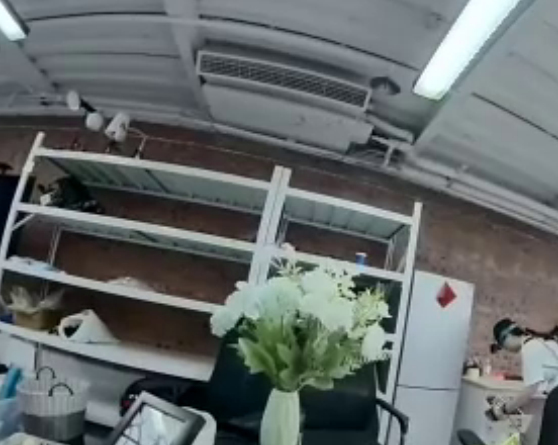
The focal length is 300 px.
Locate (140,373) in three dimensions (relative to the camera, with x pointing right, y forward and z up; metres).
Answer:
(-1.149, 2.265, -1.095)

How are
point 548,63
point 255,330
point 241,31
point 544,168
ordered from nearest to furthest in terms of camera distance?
point 255,330 < point 548,63 < point 241,31 < point 544,168

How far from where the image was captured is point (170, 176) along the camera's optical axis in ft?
7.672

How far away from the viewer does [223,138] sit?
2965mm

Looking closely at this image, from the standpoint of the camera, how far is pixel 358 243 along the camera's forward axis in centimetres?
262.5

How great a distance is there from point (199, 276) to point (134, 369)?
89.9 cm

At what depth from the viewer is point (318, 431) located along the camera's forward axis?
4.437ft

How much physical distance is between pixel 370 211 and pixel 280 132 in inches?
46.15

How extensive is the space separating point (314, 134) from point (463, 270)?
1886 mm

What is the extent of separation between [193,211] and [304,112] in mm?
1205

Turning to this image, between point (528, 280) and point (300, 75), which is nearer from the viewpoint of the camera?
point (300, 75)

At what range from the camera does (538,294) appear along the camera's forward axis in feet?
8.061

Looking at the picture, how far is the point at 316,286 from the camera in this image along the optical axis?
42.9 cm

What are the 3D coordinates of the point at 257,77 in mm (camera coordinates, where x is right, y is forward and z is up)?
(-188, 2297, 1044)

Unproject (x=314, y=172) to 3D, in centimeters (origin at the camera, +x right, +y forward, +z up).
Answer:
(30.7, 285.2, 45.3)

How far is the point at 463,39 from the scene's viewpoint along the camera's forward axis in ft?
4.250

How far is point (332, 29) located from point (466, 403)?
3.037 meters

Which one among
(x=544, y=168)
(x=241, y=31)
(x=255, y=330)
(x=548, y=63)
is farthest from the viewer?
(x=544, y=168)

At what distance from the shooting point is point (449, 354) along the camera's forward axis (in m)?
1.775

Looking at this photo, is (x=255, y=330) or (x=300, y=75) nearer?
(x=255, y=330)

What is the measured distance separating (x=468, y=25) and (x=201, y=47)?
1879 millimetres

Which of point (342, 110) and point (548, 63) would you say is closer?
point (548, 63)

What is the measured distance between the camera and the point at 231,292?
2.556 meters
